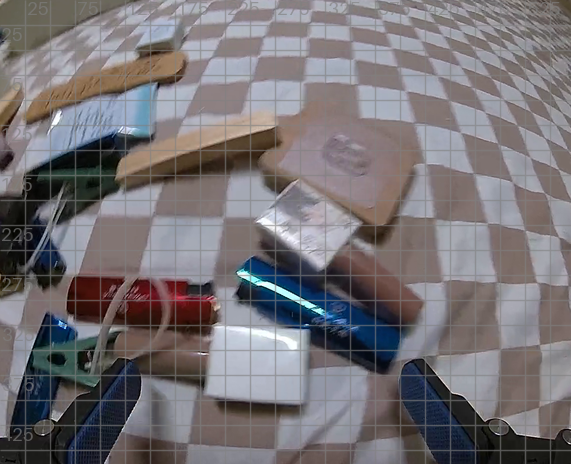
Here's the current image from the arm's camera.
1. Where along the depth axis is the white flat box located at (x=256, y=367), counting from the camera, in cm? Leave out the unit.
11.0
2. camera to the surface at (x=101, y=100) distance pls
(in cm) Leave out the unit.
18.8
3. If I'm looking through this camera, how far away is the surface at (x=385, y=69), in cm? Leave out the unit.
22.3
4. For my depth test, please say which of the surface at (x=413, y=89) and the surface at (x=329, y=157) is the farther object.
surface at (x=413, y=89)
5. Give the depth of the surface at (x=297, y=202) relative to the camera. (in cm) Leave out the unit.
14.3
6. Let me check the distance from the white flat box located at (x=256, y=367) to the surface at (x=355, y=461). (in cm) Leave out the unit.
6.3
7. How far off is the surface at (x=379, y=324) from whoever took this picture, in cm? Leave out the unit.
12.8
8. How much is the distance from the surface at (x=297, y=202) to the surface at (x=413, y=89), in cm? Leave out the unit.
15.8
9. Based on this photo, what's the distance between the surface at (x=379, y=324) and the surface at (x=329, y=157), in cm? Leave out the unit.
8.8
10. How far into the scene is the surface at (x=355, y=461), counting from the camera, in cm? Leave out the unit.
10.3
